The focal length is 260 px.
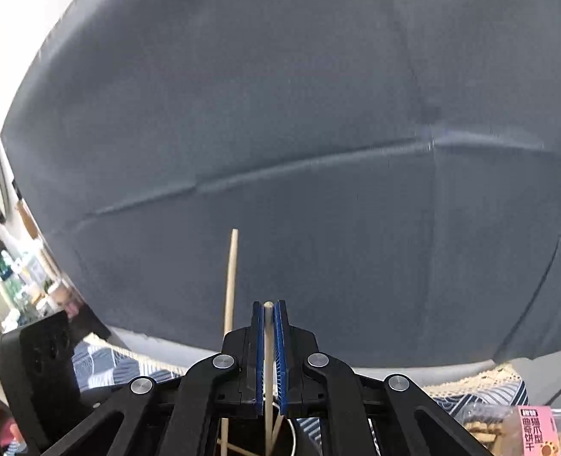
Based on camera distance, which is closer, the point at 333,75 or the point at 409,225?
the point at 333,75

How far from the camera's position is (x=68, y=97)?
23.3 cm

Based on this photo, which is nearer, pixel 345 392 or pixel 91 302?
pixel 345 392

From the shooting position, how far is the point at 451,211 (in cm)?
18.5

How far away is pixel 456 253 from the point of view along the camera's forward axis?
0.660 ft

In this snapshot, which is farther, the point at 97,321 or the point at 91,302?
the point at 97,321

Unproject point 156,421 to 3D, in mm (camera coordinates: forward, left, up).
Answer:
(55, 36, -56)

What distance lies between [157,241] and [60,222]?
293mm

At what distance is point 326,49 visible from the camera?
15.5 centimetres

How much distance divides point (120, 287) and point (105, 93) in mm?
355

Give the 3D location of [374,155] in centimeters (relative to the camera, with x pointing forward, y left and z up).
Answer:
(18.5, -7.1, 5.5)

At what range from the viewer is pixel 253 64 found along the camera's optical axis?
0.175m

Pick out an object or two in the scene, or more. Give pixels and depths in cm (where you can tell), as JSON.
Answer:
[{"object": "grey backdrop cloth", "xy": [264, 131], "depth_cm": 20.2}, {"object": "cup", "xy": [292, 443]}, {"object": "pink label", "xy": [538, 452]}]

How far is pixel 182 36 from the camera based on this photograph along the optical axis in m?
0.172

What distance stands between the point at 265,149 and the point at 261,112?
32 millimetres

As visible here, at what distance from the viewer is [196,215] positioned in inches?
10.54

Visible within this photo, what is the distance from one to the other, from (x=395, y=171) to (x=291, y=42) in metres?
0.124

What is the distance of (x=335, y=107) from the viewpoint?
17.6 centimetres
